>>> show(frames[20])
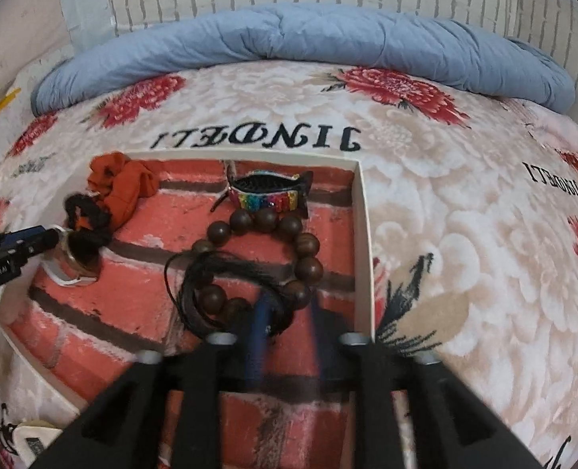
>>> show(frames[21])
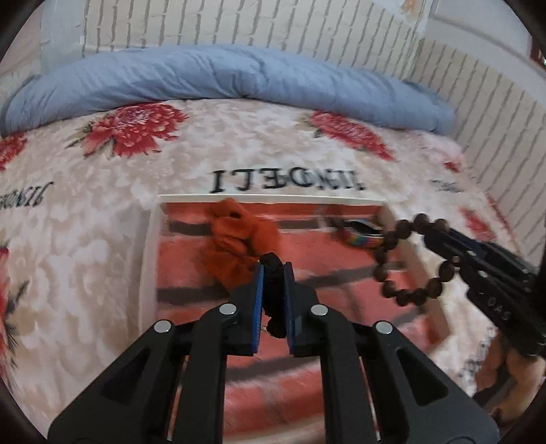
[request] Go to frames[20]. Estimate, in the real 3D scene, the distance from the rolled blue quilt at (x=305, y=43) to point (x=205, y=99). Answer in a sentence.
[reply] Point (x=205, y=99) lies at a distance from the rolled blue quilt at (x=305, y=43) of about 28.2cm.
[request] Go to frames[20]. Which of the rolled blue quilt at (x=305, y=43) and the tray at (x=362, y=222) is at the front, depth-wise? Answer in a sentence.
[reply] Comparing how far the rolled blue quilt at (x=305, y=43) and the tray at (x=362, y=222) are from the camera, the nearer is the tray.
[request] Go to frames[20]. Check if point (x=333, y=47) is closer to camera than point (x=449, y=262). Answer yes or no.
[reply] no
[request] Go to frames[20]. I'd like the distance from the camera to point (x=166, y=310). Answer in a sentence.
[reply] Point (x=166, y=310) is at a depth of 15.3cm.
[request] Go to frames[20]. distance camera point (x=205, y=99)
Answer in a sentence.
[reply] The z-distance from the camera to point (x=205, y=99) is 35.2cm.
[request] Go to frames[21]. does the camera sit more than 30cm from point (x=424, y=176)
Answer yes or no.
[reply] yes
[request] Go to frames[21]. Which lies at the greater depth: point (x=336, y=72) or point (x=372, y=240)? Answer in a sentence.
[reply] Measured from the camera, the farther of point (x=336, y=72) and point (x=372, y=240) is point (x=336, y=72).
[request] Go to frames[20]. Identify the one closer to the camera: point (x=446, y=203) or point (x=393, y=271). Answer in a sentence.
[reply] Of point (x=446, y=203) and point (x=393, y=271), the lower depth value goes to point (x=393, y=271).
